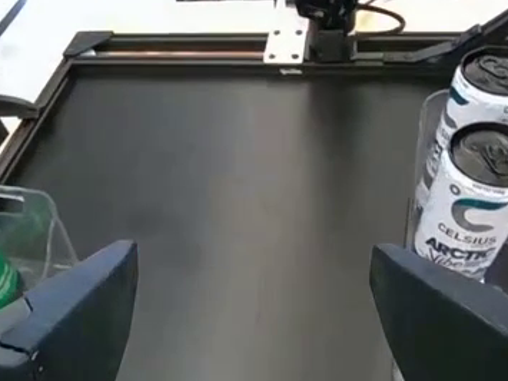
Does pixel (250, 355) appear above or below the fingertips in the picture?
Below.
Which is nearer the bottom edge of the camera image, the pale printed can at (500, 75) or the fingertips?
The fingertips.
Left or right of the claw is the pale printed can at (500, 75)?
Right.
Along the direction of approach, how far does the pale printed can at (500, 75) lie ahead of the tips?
Around 24.0 cm.
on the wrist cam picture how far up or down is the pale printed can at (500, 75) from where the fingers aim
1.7 cm up.
